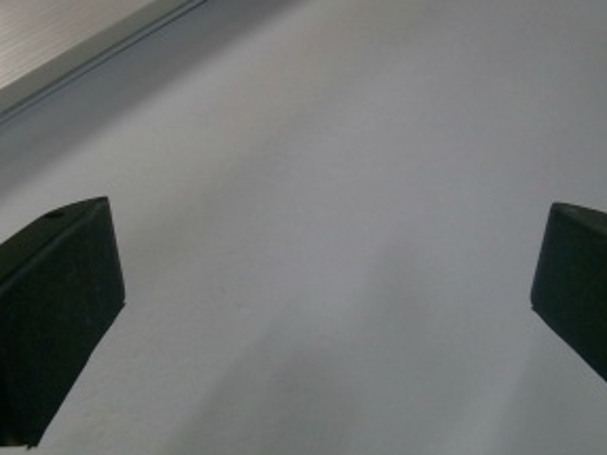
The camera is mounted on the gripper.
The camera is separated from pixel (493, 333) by 148 millimeters.
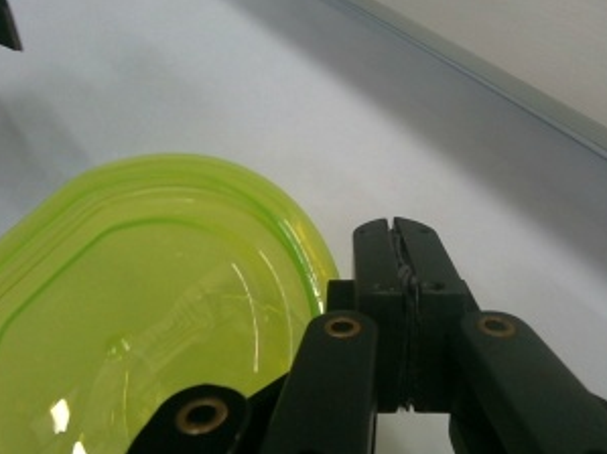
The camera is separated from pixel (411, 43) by 215 millimeters.
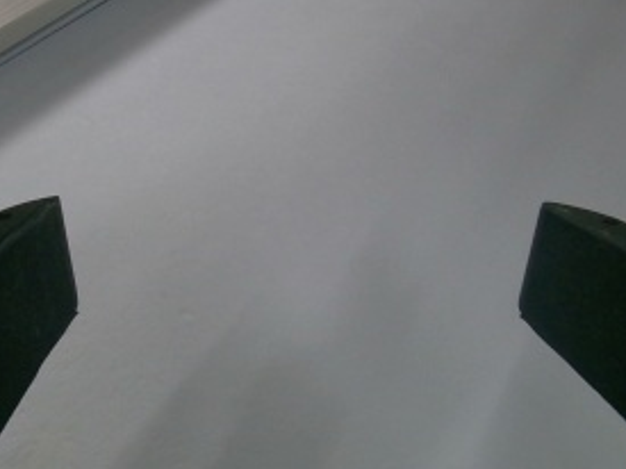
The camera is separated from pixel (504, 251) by 167 millimeters.
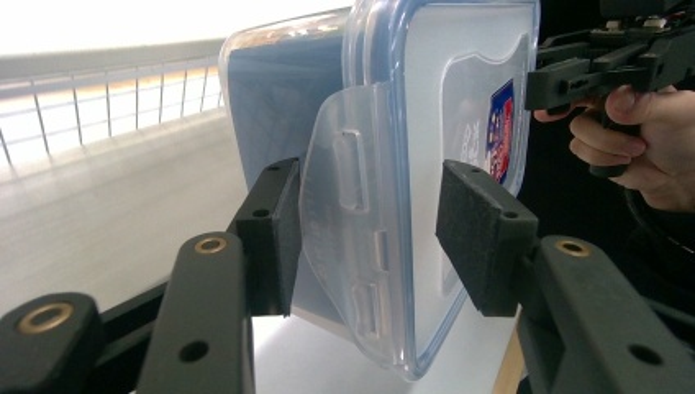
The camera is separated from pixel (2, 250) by 236 millimeters.
